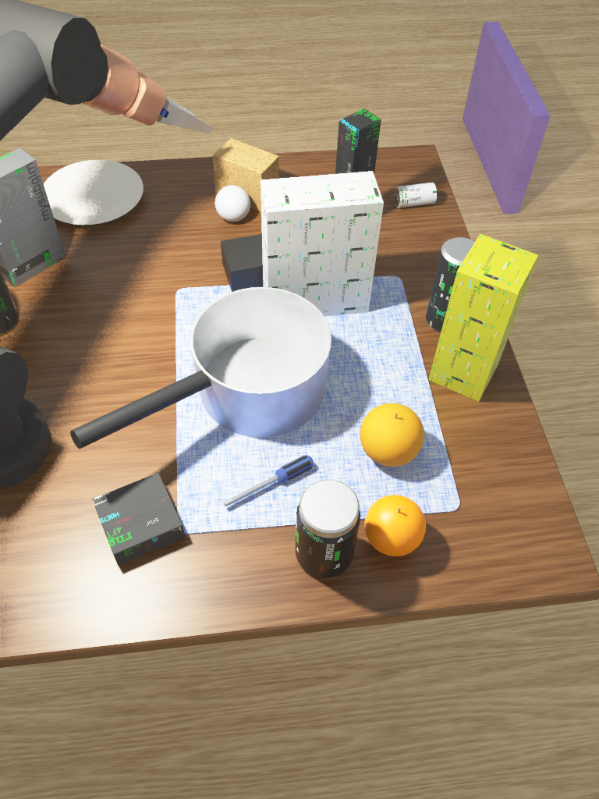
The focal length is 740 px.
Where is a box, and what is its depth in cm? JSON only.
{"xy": [138, 518], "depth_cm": 82.1}
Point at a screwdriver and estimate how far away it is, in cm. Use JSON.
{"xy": [279, 476], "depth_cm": 87.2}
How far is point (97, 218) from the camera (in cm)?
114.3
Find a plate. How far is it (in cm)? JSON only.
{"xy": [93, 192], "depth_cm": 119.3}
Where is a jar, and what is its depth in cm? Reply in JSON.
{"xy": [327, 528], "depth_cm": 72.9}
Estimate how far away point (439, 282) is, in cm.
97.0
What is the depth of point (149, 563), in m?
0.82
